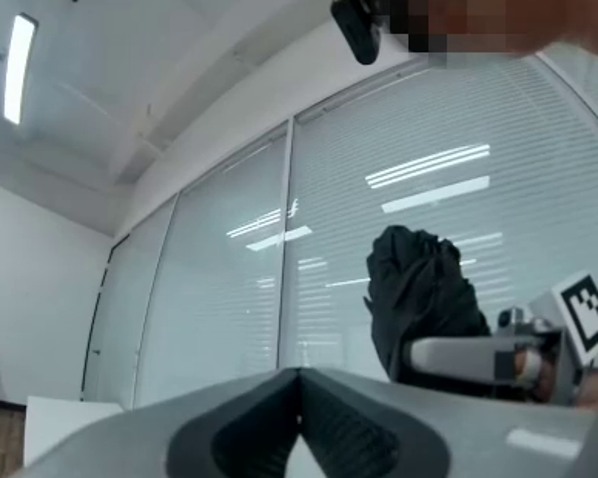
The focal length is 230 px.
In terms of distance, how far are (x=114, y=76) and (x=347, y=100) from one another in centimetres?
244.4

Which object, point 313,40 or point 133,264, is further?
point 133,264

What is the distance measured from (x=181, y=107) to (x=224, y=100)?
1.942 ft

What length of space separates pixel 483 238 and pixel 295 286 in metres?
0.569

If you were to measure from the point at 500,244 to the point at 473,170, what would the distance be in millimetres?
240

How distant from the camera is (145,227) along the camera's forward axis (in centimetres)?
201.7

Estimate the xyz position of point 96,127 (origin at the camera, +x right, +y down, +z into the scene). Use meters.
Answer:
(-2.593, -1.516, 2.269)

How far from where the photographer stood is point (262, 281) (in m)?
0.861

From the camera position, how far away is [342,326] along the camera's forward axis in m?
0.621

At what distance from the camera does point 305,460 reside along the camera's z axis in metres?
0.467

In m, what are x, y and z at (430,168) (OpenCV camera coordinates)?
(0.415, -0.224, 0.676)

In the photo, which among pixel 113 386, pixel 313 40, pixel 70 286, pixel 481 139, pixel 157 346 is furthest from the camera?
pixel 70 286

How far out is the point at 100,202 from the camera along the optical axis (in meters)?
2.864

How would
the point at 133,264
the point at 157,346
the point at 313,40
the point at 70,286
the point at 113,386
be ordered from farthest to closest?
the point at 70,286 → the point at 133,264 → the point at 313,40 → the point at 113,386 → the point at 157,346

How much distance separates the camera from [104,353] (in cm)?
159.3

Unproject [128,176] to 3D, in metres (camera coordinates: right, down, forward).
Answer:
(-2.738, -1.062, 3.191)

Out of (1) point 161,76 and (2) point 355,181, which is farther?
(1) point 161,76

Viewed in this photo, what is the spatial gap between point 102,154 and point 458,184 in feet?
13.519

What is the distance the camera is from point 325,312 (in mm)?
667

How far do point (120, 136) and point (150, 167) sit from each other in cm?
62.8

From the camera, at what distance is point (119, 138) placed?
249.8 cm

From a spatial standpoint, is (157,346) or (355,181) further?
(157,346)

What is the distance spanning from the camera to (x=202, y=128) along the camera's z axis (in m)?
2.104
